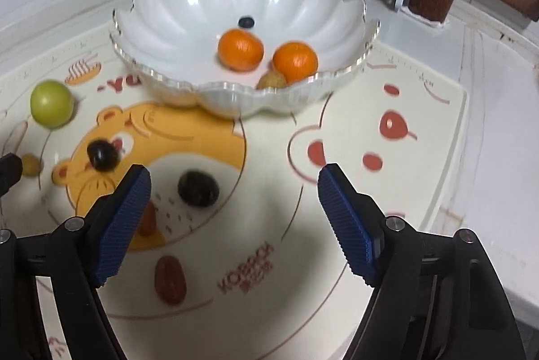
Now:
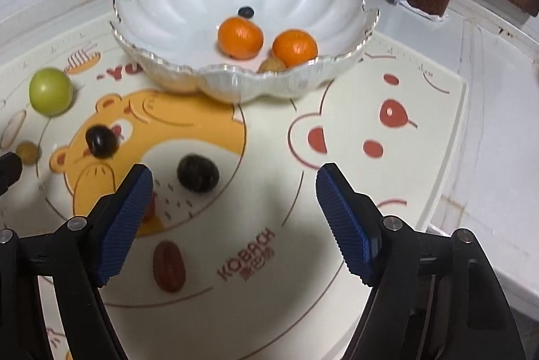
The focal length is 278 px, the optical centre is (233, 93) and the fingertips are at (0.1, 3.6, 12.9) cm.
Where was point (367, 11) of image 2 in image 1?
[368, 22]
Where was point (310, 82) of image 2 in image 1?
[310, 97]
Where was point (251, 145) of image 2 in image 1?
[250, 159]
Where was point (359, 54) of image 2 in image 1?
[360, 67]
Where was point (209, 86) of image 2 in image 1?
[208, 102]
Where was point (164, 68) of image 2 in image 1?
[164, 84]
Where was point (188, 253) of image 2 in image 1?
[189, 266]
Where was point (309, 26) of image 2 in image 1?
[309, 36]
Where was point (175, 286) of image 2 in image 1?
[176, 298]
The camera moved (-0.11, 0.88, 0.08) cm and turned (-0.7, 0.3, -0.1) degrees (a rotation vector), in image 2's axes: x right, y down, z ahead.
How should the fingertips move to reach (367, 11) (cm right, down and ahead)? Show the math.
In image 1: (368, 22)
Lens distortion: too large to triangulate
Depth ≈ 26.8 cm
Right of the camera ≈ 14.6 cm
Down from the camera ≈ -9.0 cm
Offset = (right, down, depth) - fingertips = (14.6, -9.0, 26.8) - (0.1, 3.6, 12.9) = (14.5, -12.6, 13.9) cm
Would closing now pinch that exact spot? no
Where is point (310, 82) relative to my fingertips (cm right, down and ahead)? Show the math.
In image 1: (310, 97)
Lens distortion: small
Without the rotation = (310, 97) rotated by (0.7, -0.3, 0.1) degrees = (308, 94)
Disparity in y = 94 - 82 = 12 px
Pixels from centre = 94 - 93 = 1 px
Depth = (focal length * move down - pixels from centre * move ahead) / disparity = (278 * 0.88 - 1 * 0.08) / 12 = (244.64 - 0.08) / 12 = 244.56 / 12 = 20.4 cm
Right of the camera = (x - centre x) * depth / focal length = (310 - 233) * 20.4 / 278 = 5.7 cm
Down from the camera = (y - centre y) * depth / focal length = (82 - 93) * 20.4 / 278 = -0.8 cm
Offset = (right, down, depth) - fingertips = (5.7, -0.8, 20.4) - (0.1, 3.6, 12.9) = (5.6, -4.4, 7.5) cm
Would closing now pinch that exact spot? no
